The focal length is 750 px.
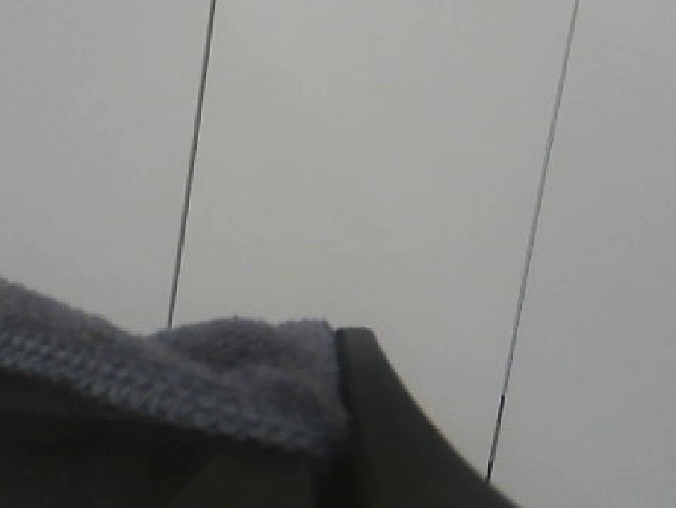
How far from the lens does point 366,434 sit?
0.087 metres

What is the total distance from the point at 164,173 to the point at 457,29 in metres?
0.289

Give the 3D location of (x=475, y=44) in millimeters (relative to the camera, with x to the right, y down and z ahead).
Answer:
(115, -175, 624)

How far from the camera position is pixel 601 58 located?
618mm

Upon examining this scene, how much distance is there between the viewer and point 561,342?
2.240ft

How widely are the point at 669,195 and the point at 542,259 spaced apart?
11.6 cm

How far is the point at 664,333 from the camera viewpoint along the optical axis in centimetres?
67.1

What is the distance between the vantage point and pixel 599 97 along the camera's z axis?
2.052 feet

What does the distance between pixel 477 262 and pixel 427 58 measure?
0.185 meters

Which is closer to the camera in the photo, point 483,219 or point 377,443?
point 377,443

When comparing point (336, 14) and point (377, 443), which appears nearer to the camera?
point (377, 443)

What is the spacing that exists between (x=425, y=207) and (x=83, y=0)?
0.353 m

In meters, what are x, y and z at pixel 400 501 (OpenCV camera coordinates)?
(0.006, 0.023, 0.075)

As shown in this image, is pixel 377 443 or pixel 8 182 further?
pixel 8 182

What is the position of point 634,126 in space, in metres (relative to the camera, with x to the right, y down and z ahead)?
(0.246, -0.106, 0.628)

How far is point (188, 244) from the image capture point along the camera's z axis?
701 mm

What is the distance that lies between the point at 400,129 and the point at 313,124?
2.99 inches

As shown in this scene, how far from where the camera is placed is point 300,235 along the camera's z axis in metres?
0.687

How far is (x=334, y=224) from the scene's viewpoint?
0.681 meters

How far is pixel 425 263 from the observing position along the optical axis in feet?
2.236

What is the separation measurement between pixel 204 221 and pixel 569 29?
35.8 cm
